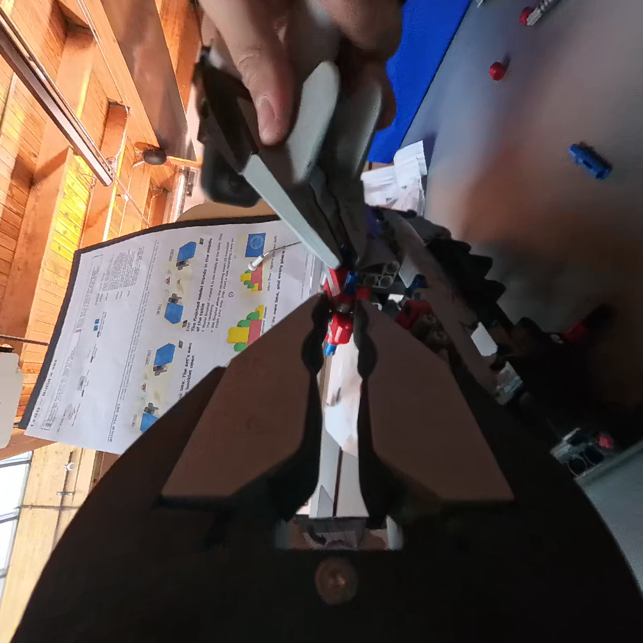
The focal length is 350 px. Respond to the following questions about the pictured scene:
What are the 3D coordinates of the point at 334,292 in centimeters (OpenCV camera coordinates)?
(0.6, -1.1, 14.6)

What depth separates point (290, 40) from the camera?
0.170 metres

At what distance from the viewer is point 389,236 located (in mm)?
164

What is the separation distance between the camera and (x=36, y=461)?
201.70 inches

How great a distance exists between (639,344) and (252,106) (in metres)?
0.185

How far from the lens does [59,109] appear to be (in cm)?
377.0

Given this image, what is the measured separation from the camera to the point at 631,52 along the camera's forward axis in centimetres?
13.2

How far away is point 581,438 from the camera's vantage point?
0.102m

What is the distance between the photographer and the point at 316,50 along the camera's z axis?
6.48 inches

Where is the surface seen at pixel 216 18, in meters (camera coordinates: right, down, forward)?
(-0.044, -0.129, 0.159)

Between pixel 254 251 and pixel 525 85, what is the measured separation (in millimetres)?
304

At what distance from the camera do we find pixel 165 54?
4.921 m

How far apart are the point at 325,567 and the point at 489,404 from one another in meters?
0.053

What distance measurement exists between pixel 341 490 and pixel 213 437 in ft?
1.307

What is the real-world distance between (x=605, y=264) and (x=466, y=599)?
0.135 m

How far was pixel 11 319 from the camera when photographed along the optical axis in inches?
152.95

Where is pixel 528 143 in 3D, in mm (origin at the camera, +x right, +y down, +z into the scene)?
(110, -93, 183)

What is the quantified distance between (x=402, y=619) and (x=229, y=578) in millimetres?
24
